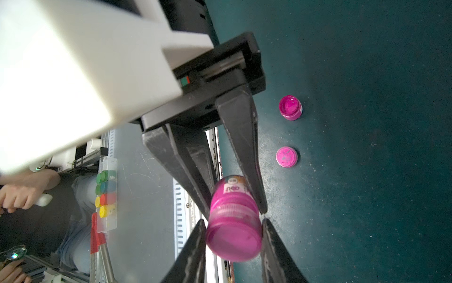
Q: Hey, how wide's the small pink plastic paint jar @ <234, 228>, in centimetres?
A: It's about 2.8 cm across.
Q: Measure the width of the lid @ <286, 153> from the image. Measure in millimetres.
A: Maybe 33 mm.
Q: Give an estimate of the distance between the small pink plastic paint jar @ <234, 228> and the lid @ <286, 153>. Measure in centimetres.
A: About 20.3 cm.
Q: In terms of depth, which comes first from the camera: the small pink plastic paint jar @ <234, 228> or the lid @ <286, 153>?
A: That's the small pink plastic paint jar.
